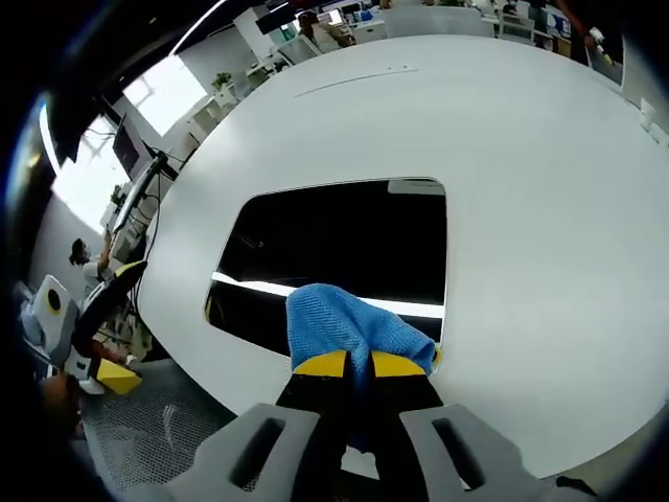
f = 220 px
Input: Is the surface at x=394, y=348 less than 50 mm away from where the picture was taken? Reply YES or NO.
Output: NO
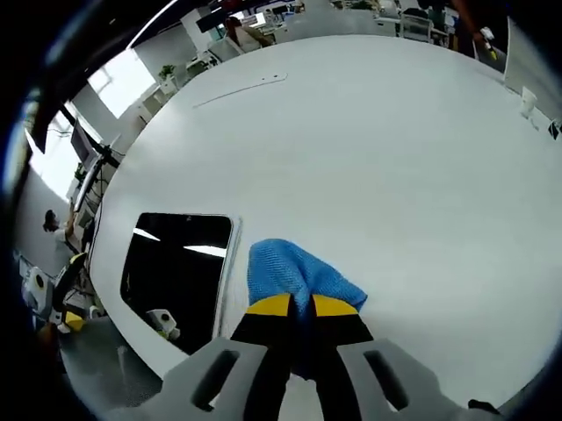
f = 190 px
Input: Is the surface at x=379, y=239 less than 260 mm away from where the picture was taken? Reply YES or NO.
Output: YES
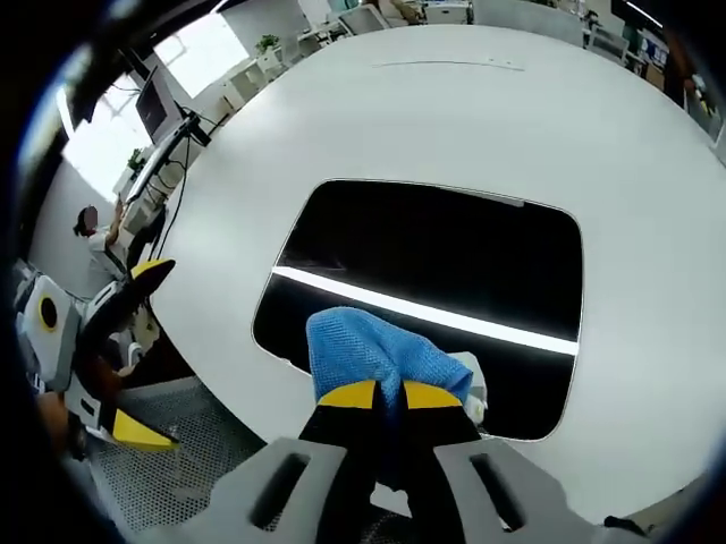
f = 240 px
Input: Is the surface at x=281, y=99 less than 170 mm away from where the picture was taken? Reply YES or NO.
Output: NO
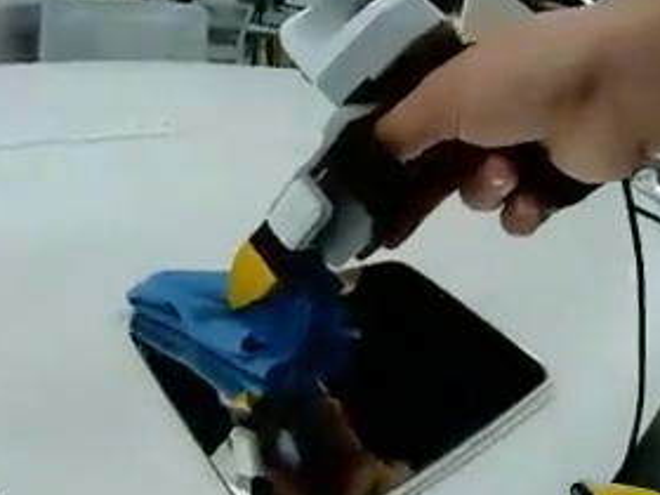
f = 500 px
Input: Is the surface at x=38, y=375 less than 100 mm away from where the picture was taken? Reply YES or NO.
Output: NO
